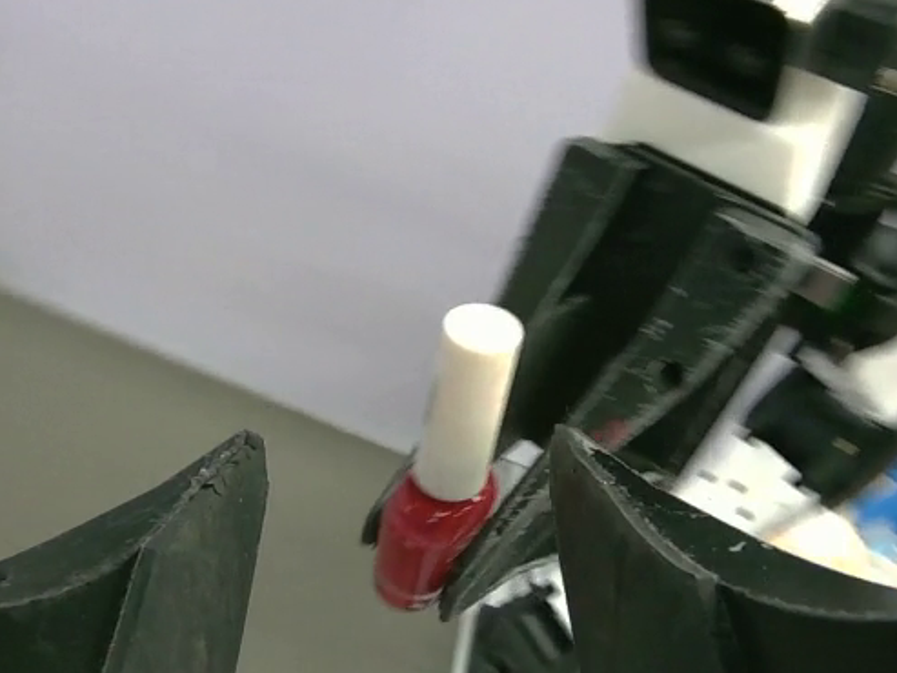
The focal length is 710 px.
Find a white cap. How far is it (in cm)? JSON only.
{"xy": [483, 335], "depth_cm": 13.3}
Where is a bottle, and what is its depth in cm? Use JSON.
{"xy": [441, 502], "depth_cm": 15.9}
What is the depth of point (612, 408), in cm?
17.5
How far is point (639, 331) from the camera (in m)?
0.18
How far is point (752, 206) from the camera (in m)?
0.17
